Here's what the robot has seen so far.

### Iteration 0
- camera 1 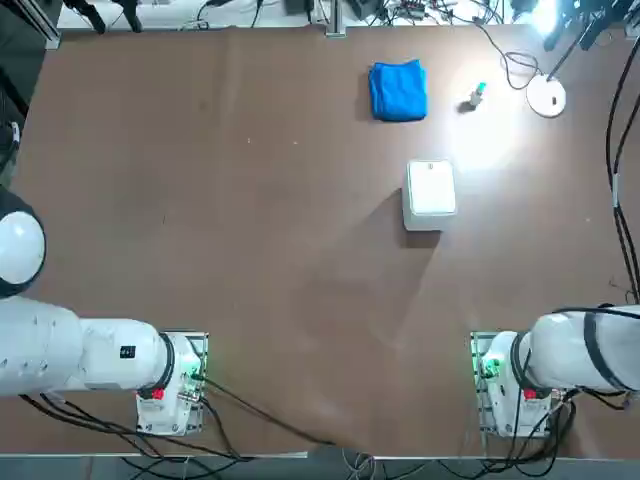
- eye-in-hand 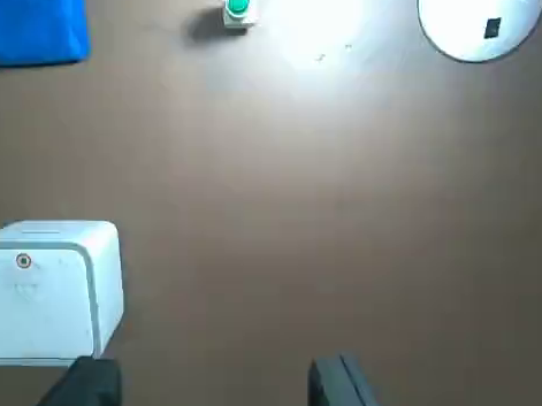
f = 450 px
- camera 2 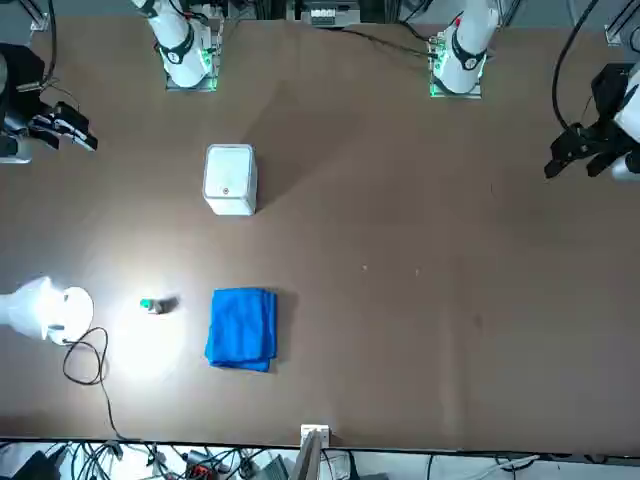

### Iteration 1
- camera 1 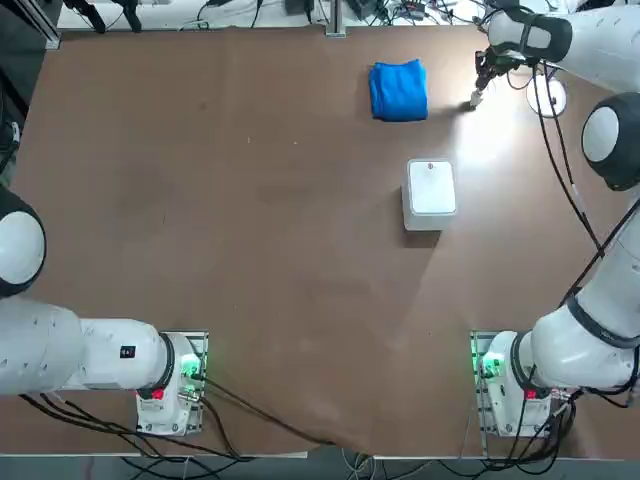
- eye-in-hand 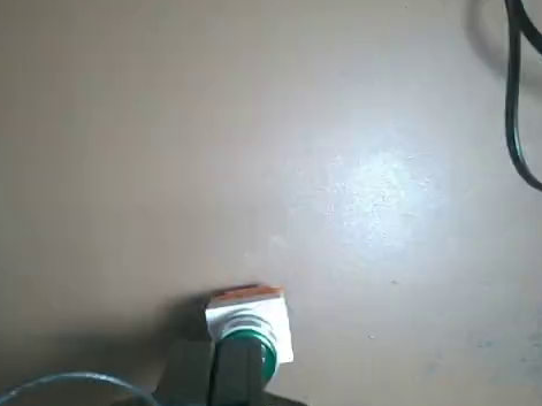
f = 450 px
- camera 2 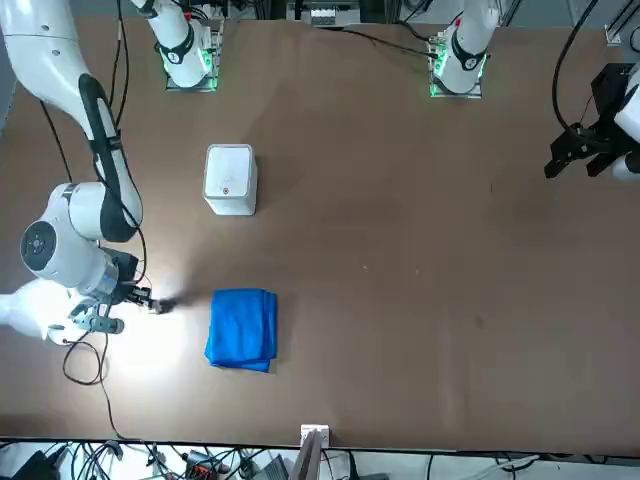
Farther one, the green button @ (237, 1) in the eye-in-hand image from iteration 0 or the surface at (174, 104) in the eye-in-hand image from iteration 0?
The surface at (174, 104) in the eye-in-hand image from iteration 0.
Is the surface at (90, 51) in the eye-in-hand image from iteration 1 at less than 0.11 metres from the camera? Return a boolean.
False
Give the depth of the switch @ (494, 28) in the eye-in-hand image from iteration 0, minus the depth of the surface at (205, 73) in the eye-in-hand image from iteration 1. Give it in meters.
0.293 metres.
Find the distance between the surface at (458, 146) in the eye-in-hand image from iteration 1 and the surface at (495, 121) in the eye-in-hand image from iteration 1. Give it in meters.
0.023 metres.
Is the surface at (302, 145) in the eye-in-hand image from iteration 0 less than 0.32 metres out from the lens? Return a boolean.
False
